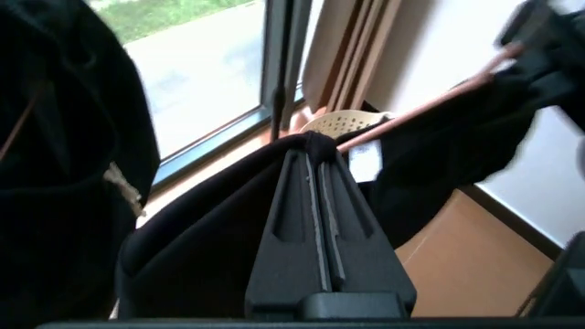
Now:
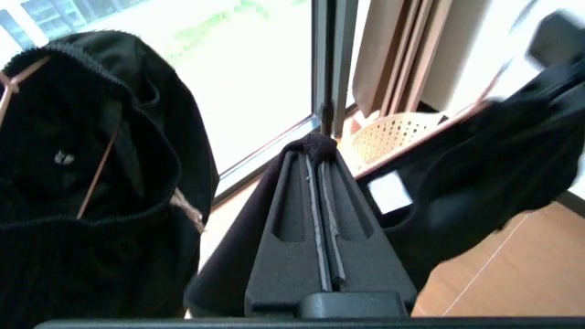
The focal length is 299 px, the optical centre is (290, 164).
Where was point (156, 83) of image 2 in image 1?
[92, 45]
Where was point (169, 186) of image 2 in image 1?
[104, 158]
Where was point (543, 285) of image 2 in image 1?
[457, 272]
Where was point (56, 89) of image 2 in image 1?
out of view
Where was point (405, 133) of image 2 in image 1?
[349, 130]
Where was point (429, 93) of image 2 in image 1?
[371, 95]
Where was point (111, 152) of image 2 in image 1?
[30, 115]
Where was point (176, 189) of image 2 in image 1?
[112, 163]
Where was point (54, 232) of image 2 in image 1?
out of view
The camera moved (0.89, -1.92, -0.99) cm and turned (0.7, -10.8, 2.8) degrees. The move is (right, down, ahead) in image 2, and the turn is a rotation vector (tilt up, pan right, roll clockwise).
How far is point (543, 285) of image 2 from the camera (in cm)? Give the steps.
In image 1: (457, 272)
Lens distortion: small
Corrected for the turn = (457, 272) rotated by (-0.7, 10.8, -2.8) degrees = (548, 281)
Disparity in x = 548 − 543 = 5 px, too small to triangulate
Depth by eye ≈ 112.8 cm
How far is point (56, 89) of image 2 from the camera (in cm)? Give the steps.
In image 1: out of view, so can't triangulate
Depth by eye ≈ 29.2 cm
